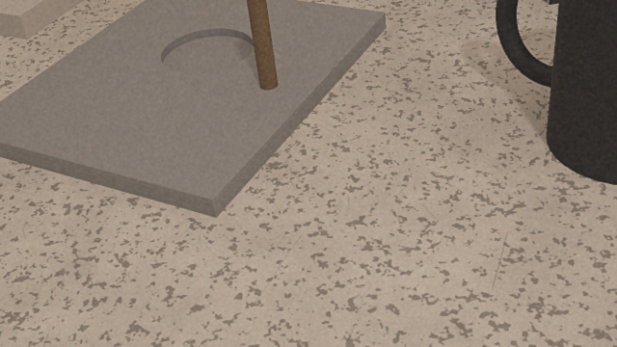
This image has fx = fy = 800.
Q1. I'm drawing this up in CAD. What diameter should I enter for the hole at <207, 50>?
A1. About 5 cm.

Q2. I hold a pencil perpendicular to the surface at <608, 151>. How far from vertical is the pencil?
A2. About 90°.

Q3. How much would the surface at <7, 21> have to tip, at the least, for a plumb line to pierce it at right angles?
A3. About 90°.

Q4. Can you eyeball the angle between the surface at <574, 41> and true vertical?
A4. About 0°.

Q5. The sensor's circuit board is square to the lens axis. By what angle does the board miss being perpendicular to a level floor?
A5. About 37°.

